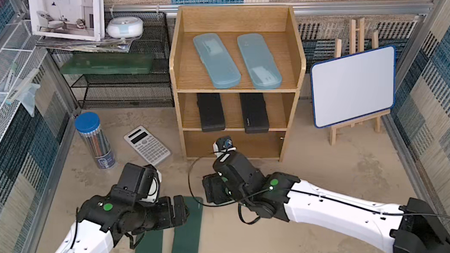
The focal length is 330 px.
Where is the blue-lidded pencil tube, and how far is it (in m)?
(88, 123), 0.908 m
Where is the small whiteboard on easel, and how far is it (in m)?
(345, 88), 1.005 m
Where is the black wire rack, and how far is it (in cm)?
(89, 90), 118.3 cm
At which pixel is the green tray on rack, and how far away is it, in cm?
(79, 62), 100.9 cm
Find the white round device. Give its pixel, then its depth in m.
(121, 26), 0.885 m
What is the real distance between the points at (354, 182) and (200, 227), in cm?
49.2
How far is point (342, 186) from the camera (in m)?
1.01
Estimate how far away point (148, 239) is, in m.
0.91
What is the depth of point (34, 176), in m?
1.01
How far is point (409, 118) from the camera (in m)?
1.12
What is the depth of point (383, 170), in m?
1.04
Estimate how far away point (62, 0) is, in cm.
81.0
